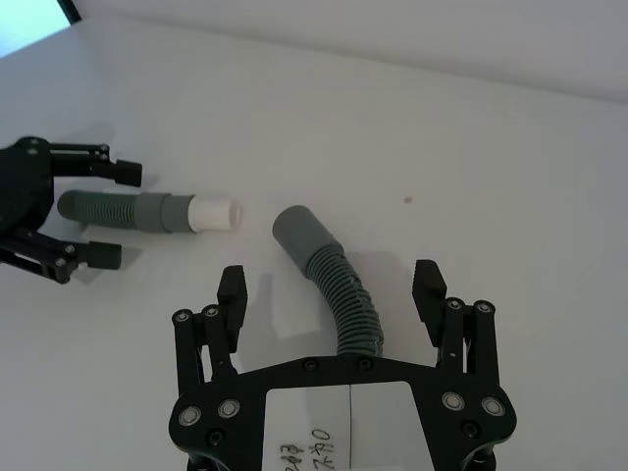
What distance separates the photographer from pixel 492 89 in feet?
0.965

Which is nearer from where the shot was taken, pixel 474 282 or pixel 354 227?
pixel 474 282

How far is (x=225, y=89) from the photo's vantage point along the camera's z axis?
1.158 feet

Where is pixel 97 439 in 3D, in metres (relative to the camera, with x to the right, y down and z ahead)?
(-0.105, 0.098, 0.183)

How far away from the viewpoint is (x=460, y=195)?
237mm

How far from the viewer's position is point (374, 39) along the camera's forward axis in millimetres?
348

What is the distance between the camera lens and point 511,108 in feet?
0.911

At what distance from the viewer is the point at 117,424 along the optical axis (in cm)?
18.6

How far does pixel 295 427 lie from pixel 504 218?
7.04 inches

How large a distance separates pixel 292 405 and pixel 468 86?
0.283m

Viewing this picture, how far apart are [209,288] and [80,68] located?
36.1 cm

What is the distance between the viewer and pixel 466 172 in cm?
24.8

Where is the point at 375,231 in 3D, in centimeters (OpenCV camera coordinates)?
(3.6, -0.3, 23.1)

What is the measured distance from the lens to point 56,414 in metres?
0.193

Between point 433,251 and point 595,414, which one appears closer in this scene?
point 595,414

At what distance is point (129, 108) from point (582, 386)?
0.396 m

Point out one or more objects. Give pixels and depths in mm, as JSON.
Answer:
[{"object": "curved hose", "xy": [305, 235], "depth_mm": 205}]

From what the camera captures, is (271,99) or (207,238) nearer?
(207,238)
